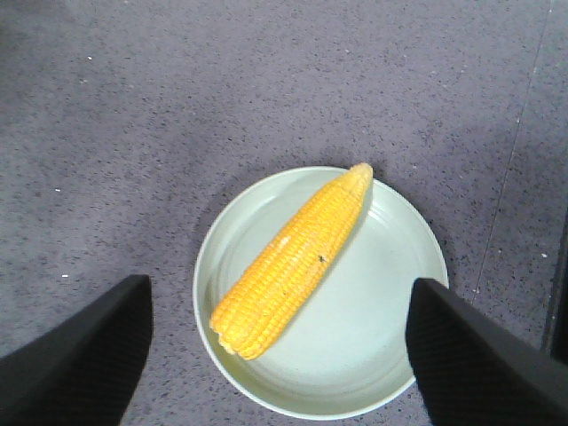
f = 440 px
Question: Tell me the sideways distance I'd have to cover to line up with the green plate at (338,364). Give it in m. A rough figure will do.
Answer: Estimate: 0.04 m to the right.

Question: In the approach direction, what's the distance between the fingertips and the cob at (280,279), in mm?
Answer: 175 mm forward.

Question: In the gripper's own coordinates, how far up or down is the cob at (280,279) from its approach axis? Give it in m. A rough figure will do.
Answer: Shift 0.10 m down.

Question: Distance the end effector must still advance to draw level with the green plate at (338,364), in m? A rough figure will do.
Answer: About 0.16 m.

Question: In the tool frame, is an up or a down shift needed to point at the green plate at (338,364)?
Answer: It's down in the gripper's frame.

